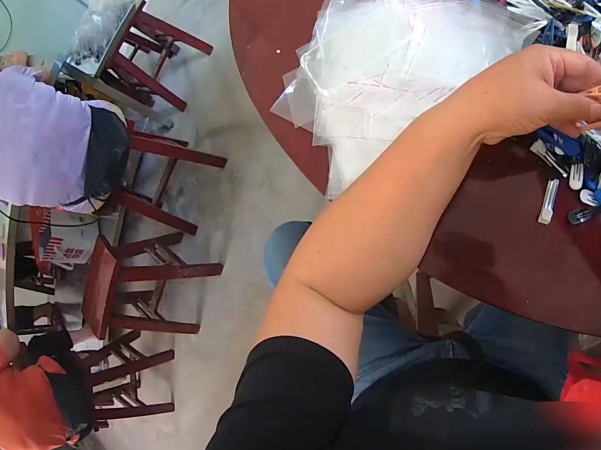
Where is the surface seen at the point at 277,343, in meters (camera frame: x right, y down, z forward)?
(-0.023, 0.095, 0.269)

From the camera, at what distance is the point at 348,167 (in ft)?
1.118

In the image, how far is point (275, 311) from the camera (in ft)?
0.982

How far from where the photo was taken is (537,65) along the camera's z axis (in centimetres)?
18.0

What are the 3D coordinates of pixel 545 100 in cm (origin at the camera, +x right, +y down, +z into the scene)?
(16.1, -8.7, 17.9)

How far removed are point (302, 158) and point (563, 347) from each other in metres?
0.517

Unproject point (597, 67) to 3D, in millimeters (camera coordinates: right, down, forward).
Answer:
(217, -125, 169)

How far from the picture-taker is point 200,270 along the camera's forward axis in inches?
52.17

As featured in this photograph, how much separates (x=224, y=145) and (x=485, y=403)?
1473 millimetres

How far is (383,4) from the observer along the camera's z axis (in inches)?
13.34

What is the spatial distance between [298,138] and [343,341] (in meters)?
0.216

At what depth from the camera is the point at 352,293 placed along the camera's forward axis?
11.35 inches

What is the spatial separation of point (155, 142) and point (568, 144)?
57.82 inches

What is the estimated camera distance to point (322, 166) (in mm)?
361

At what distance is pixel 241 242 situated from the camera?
4.585ft

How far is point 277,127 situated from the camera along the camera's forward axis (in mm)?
389
